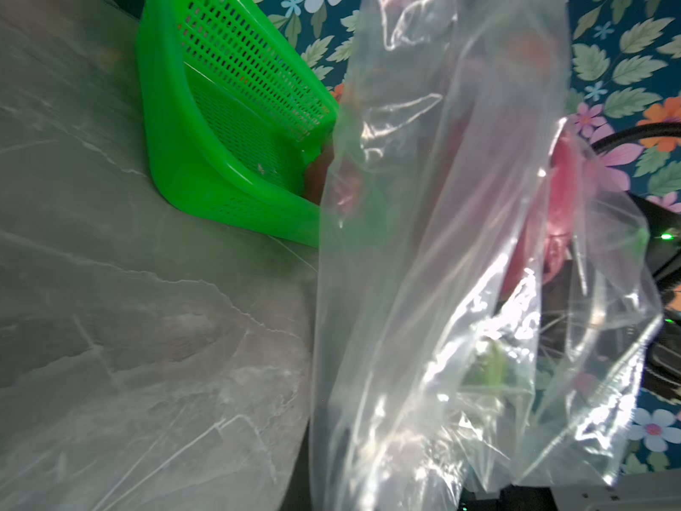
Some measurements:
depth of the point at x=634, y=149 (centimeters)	57.3
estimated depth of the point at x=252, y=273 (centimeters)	29.7
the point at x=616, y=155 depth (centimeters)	58.6
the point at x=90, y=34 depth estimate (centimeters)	24.2
